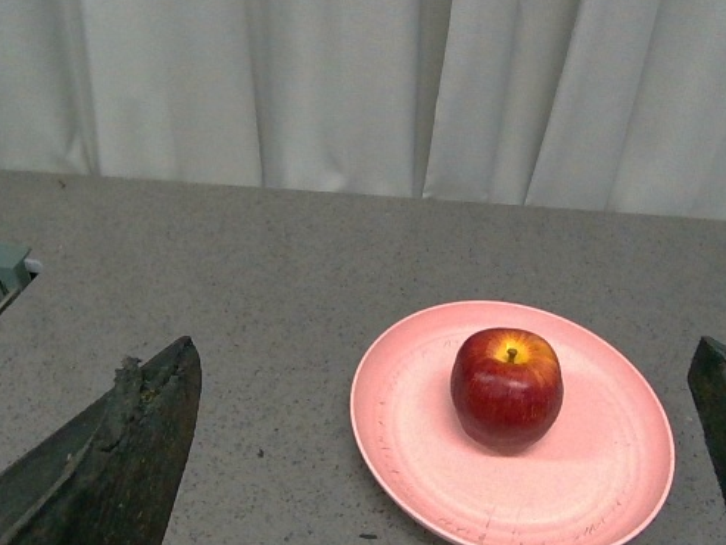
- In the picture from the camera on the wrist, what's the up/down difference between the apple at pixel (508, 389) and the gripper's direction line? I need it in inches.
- Down: 7.9 inches
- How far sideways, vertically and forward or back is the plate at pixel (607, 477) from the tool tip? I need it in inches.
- Right: 5.6 inches / down: 10.6 inches / forward: 7.4 inches
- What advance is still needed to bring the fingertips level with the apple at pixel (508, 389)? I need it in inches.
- 8.0 inches
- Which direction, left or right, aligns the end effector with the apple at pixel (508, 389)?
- Right
